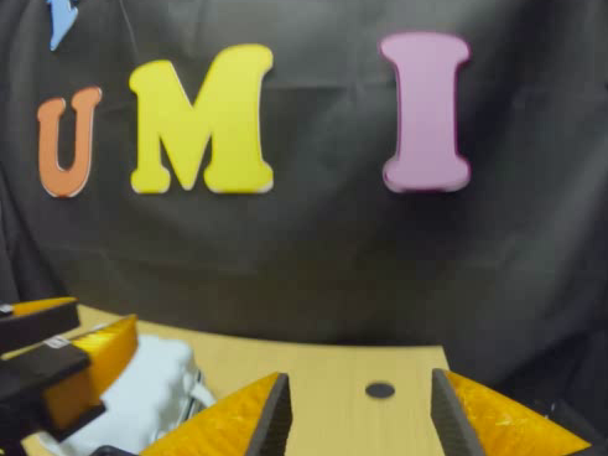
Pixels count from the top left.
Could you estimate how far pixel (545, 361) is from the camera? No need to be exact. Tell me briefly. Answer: Roughly 755mm from the viewpoint.
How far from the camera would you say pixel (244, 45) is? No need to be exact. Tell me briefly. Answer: Close to 717mm.
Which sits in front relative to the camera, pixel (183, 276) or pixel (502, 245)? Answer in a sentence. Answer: That would be pixel (502, 245).
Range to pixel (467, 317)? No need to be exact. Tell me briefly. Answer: Looks like 756mm.
